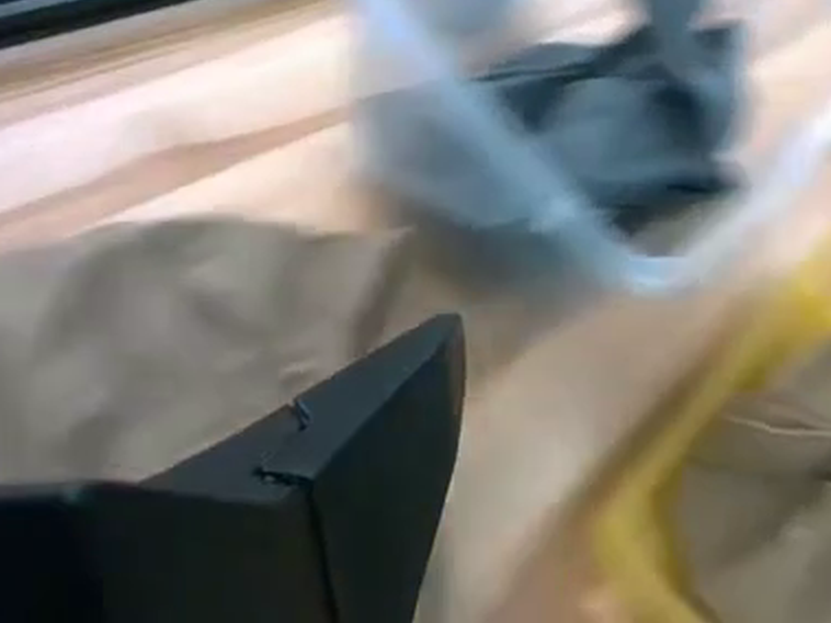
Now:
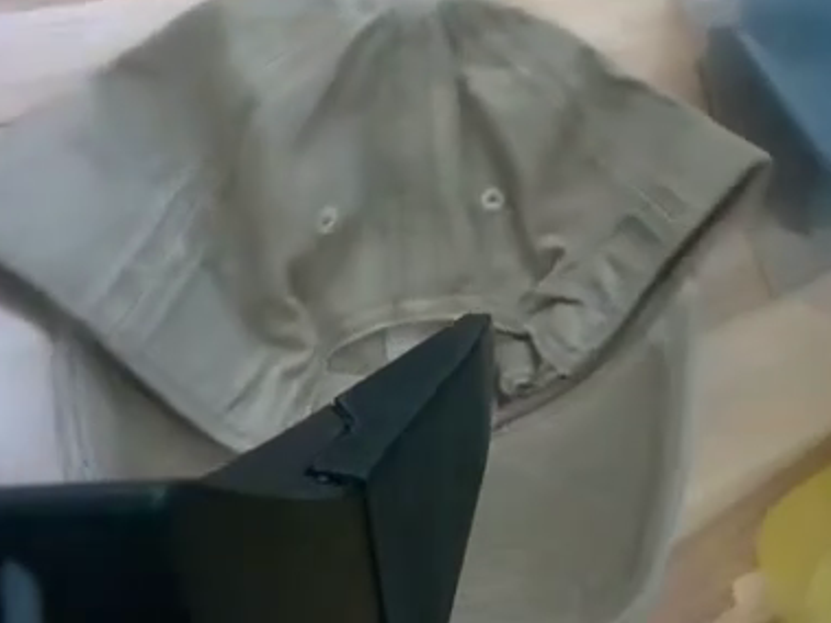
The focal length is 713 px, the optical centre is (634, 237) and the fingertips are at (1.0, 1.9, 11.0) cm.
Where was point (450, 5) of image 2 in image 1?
[151, 233]
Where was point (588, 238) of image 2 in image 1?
[328, 359]
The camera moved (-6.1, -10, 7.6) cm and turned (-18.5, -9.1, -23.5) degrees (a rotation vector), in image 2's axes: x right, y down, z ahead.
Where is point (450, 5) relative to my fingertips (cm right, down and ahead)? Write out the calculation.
In image 1: (151, 233)
Lens distortion: small
Corrected for the turn = (151, 233) rotated by (18.5, 9.1, 23.5) degrees = (350, -166)
Parallax in y = -166 − 5 = -171 px
Pixels from centre = -166 − 237 = -403 px
Depth = (focal length × move down − pixels from centre × move ahead) ÷ parallax = (713 × (-10) − (-403) × 7.6) ÷ (-171) = (-7130 − (-3062.8)) ÷ (-171) = -4067.2 ÷ (-171) = 23.8 cm
Right of the camera = (x − centre x) × depth ÷ focal length = (450 − 634) × 23.8 ÷ 713 = -6.1 cm
Down from the camera = (y − centre y) × depth ÷ focal length = (5 − 237) × 23.8 ÷ 713 = -7.7 cm
Offset = (right, down, depth) − fingertips = (-6.1, -7.7, 23.8) − (1.0, 1.9, 11.0) = (-7.1, -9.6, 12.8) cm
Between the fingers? no
